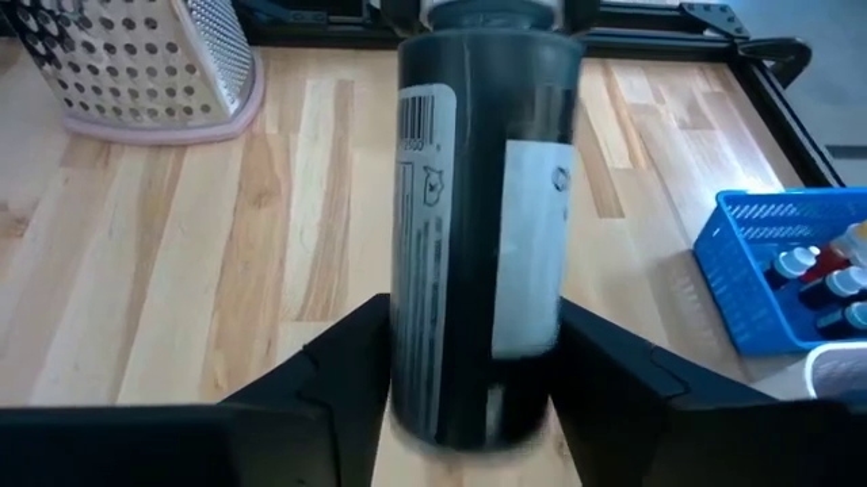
the blue bin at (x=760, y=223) separation from fingertips:
324 mm.
sideways and up-down fingertip shift to the white label at (x=537, y=181):
Right: 8 mm, up: 39 mm.
the white label at (x=537, y=181) depth:
76 mm.
tool tip to the dark bottle at (x=832, y=290) along axis:
181 mm.
depth reading for the white cap at (x=795, y=261):
302 mm.
left or right from the jaws to the white cap at (x=795, y=261):
Right.
